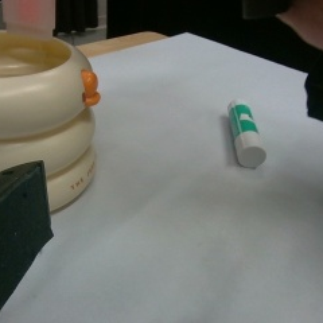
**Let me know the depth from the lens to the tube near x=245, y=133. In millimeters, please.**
280mm.

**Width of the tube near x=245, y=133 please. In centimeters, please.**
2.4cm.

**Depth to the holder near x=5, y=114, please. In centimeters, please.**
14.5cm.

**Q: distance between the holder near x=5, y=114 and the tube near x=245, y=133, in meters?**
0.207m.

